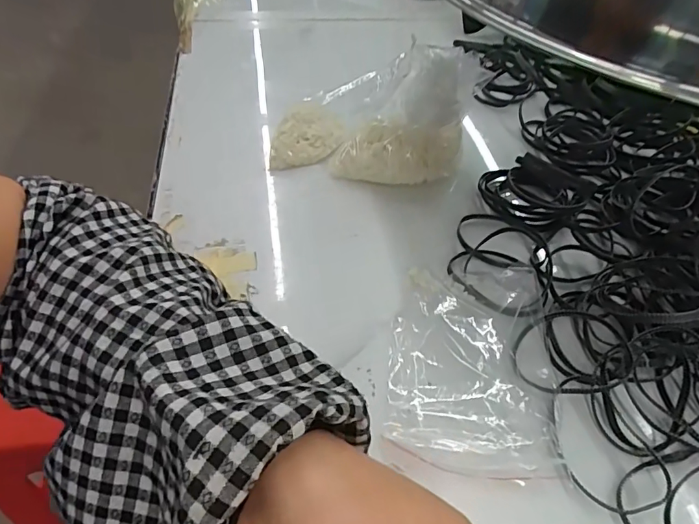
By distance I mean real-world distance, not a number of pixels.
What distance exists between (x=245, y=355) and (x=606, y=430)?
0.200 m

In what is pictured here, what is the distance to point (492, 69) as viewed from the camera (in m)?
0.509

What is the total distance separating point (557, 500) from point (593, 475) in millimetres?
26

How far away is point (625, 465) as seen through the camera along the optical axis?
24.5 centimetres

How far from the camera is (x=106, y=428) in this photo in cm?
18.2

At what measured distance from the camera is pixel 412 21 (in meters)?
0.623

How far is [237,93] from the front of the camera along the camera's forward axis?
18.78 inches

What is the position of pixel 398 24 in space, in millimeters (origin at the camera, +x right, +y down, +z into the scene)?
(65, -314, 622)

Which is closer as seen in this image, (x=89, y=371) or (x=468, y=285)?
(x=89, y=371)

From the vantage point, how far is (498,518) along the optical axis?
22.1 cm

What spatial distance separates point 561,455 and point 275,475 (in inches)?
6.02

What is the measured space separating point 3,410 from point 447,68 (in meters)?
0.585

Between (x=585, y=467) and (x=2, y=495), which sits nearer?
(x=585, y=467)

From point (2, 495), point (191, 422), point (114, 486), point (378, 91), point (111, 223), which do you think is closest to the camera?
point (191, 422)

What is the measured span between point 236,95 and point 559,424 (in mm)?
410

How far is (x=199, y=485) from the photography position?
0.144 meters

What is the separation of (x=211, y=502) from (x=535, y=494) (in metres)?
0.162

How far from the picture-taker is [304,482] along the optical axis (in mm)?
155

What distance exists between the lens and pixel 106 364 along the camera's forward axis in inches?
7.92

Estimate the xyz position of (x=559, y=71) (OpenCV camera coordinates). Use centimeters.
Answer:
(23.1, -21.0, 51.7)

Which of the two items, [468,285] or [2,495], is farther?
[2,495]

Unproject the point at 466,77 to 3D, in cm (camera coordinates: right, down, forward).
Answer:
(8.7, -13.6, 34.7)

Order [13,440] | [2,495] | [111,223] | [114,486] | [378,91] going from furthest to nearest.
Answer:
[2,495], [13,440], [378,91], [111,223], [114,486]
